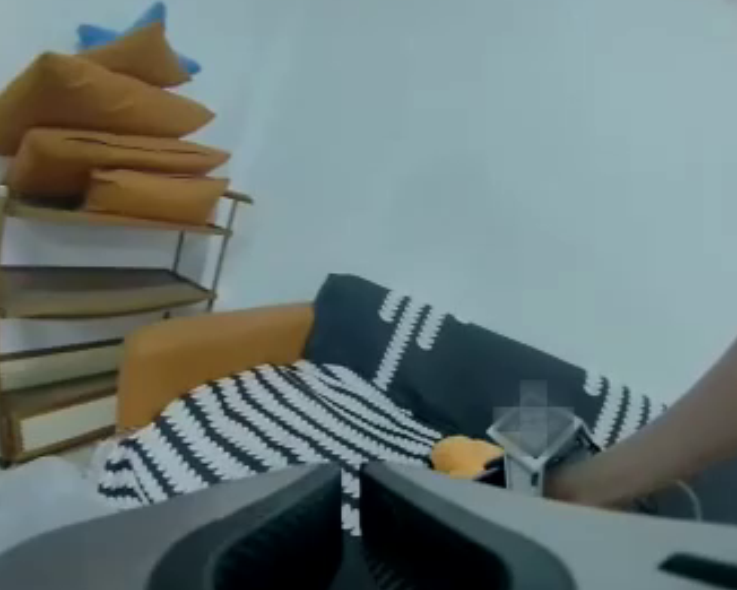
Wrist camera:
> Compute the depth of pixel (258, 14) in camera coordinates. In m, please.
~1.040 metres
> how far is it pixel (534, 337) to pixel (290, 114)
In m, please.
~1.114 metres
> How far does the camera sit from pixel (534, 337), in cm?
~92.1 centimetres
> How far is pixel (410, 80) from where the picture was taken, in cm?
~99.5 centimetres
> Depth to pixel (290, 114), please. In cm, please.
~114.7 centimetres
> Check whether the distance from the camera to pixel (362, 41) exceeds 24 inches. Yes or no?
yes
